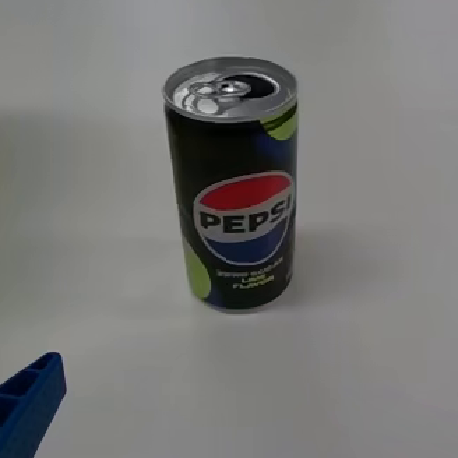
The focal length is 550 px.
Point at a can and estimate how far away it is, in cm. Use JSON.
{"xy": [232, 143], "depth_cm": 19.6}
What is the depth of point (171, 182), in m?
0.332
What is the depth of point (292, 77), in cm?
21.4
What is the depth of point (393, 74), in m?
0.441
